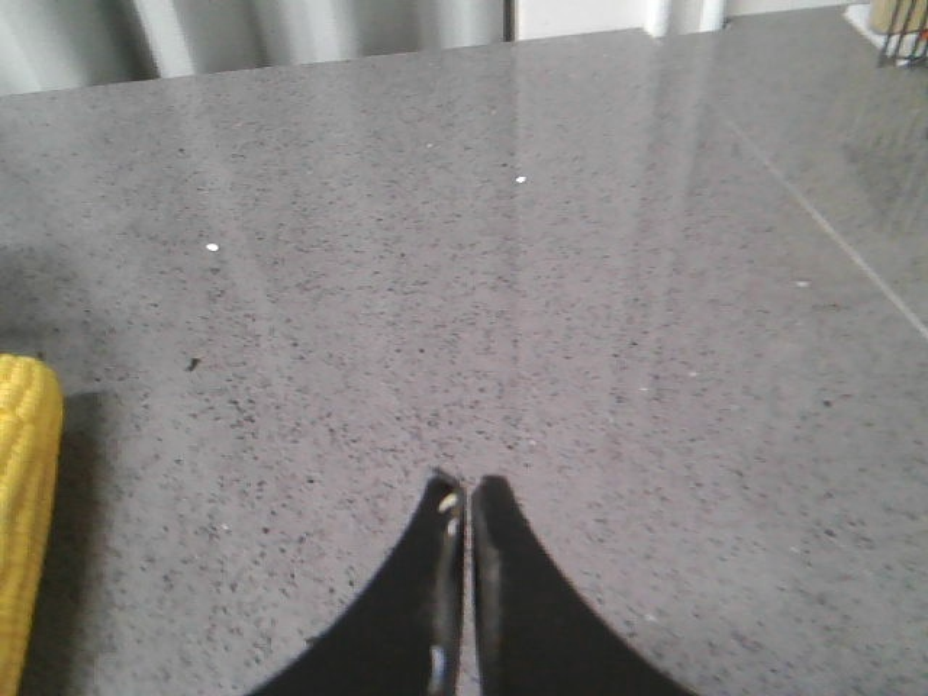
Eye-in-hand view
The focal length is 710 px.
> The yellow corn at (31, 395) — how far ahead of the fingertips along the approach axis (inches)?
6.3 in
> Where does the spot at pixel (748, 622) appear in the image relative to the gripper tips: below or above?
below
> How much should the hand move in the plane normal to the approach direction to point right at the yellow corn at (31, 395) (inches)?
left: 6.7 in / down: 2.0 in
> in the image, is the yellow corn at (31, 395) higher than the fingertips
yes
